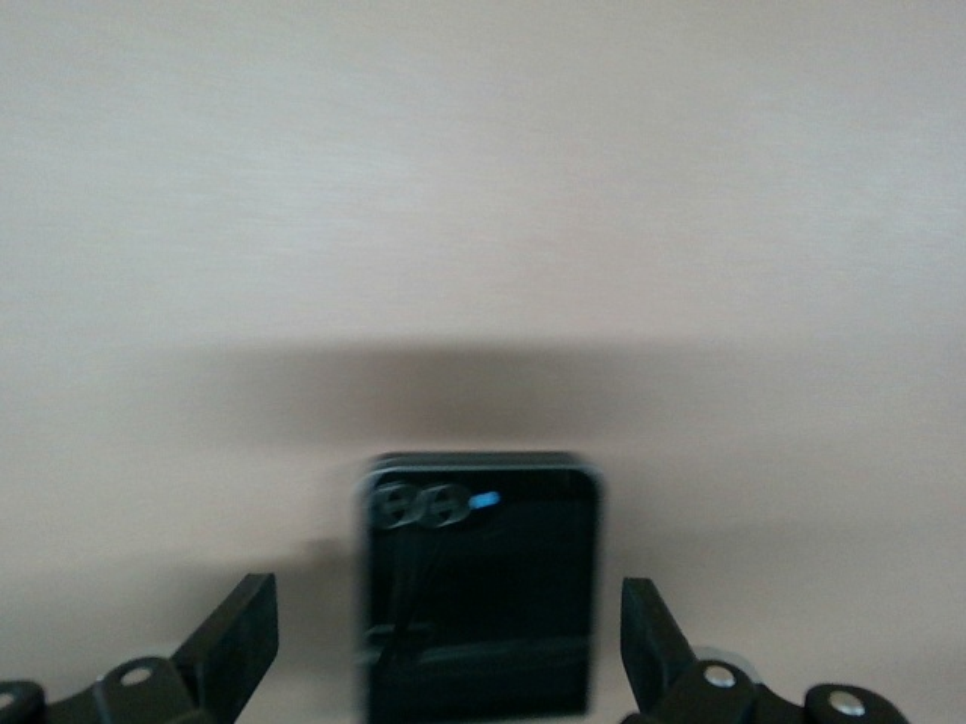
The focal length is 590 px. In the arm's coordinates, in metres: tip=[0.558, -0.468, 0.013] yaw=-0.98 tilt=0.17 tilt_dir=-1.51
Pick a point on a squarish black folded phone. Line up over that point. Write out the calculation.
Squarish black folded phone: at (480, 584)
Going straight down, the gripper lands at: (451, 589)
Error right in the picture: about 0.008 m
Error up in the picture: about 0.002 m
Picture right, in the arm's axes = (cos(yaw), sin(yaw)) = (cos(-0.98), sin(-0.98)) = (0.557, -0.830)
Picture up, in the arm's axes = (-sin(yaw), cos(yaw)) = (0.830, 0.557)
Move = error right * picture right + error up * picture up = 0.008 * (0.557, -0.830) + 0.002 * (0.830, 0.557) = (0.006, -0.006) m
Goal = tip + move = (0.558, -0.468) + (0.006, -0.006) = (0.564, -0.474) m
Distance to move = sqrt(0.006^2 + (-0.006)^2) = 0.008 m
Lined up already (within 0.02 m)? 0.008 < 0.02, so yes
